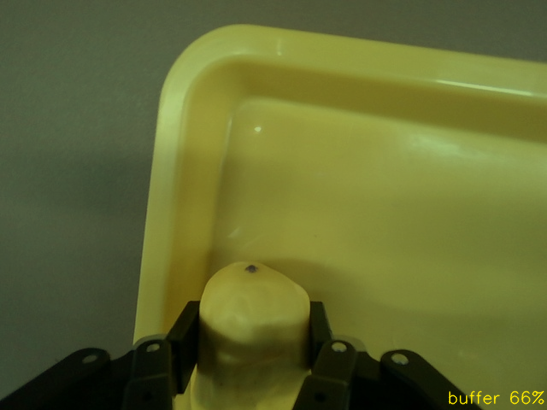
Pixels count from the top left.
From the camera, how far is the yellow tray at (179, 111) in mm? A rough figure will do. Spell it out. one hundred sixty-two millimetres
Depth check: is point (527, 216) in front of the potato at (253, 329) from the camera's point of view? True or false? false
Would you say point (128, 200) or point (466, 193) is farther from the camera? point (128, 200)
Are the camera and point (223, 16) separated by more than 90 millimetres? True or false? true
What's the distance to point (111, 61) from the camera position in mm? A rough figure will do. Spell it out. one hundred eighty-two millimetres
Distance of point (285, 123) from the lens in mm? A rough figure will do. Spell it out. one hundred sixty-eight millimetres
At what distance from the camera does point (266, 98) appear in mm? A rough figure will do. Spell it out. one hundred sixty-seven millimetres
